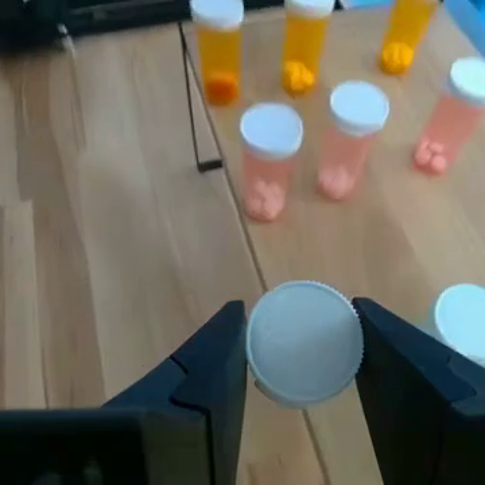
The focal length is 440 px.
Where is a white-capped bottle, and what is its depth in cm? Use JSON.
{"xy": [305, 342], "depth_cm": 9.5}
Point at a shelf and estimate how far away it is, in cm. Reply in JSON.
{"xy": [387, 256], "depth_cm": 22.4}
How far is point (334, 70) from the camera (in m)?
0.29
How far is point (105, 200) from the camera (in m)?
0.41
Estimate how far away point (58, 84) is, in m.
0.47
